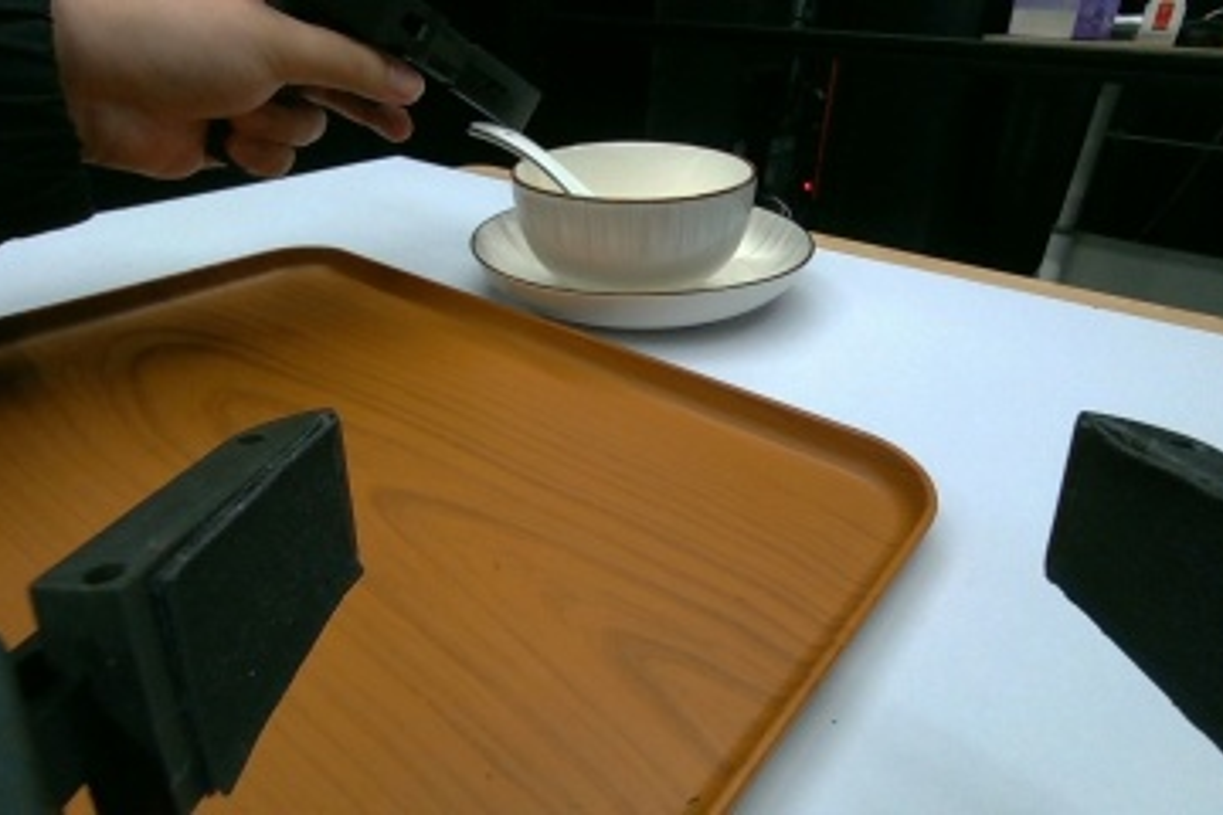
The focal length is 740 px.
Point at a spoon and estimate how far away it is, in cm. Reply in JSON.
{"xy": [552, 168], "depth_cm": 37.5}
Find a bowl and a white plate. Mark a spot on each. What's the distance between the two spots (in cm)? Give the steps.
Bowl: at (643, 239), depth ≈ 31.8 cm
White plate: at (718, 293), depth ≈ 32.8 cm
Difference in the image plane ≈ 4.0 cm
Depth difference = 32.8 - 31.8 = 1.0 cm
Straight-line distance = sqrt(difference in the image plane^2 + depth difference^2) = sqrt(4.0^2 + 1.0^2) = 4.1 cm
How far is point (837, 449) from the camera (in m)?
0.256
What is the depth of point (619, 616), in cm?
19.6
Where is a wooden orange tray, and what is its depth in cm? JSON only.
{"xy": [643, 534], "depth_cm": 22.5}
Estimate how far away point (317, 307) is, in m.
0.373
